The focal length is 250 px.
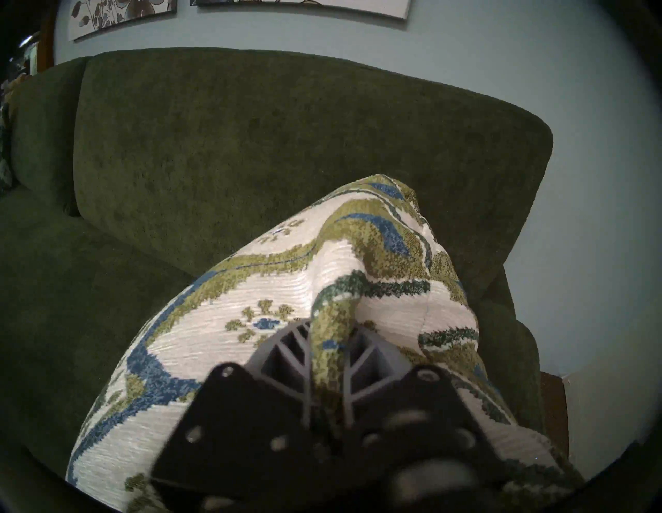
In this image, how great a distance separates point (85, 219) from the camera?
58.8 centimetres

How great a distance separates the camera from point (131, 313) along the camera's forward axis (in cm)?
43.4

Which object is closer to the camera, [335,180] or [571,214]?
[335,180]

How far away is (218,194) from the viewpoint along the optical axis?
0.405 m

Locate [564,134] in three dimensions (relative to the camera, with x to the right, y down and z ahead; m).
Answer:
(0.580, -0.293, 0.488)

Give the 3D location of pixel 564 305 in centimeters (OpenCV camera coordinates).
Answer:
(84.2, 18.2, 75.0)

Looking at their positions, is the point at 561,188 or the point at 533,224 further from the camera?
the point at 533,224

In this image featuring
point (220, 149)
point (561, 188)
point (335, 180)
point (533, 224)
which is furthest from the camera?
point (533, 224)

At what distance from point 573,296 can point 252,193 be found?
3.449 ft

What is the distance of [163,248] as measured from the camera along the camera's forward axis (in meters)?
0.494

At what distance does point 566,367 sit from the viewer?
2.974ft

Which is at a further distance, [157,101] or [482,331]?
[157,101]

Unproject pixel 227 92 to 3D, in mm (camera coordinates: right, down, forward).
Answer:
(-155, -253, 361)

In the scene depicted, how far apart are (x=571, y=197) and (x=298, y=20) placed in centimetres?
85.5

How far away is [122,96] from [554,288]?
1.287 metres

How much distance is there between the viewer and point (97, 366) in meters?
0.344

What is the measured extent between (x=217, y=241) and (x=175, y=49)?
386 mm

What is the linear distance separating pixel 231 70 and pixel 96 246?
0.529 m

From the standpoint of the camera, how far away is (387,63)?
0.550 m

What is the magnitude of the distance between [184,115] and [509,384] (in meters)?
0.566

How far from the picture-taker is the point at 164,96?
0.387 meters

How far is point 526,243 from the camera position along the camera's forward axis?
2.262 feet

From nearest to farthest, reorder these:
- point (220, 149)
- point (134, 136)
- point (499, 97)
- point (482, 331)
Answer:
point (482, 331) → point (220, 149) → point (134, 136) → point (499, 97)
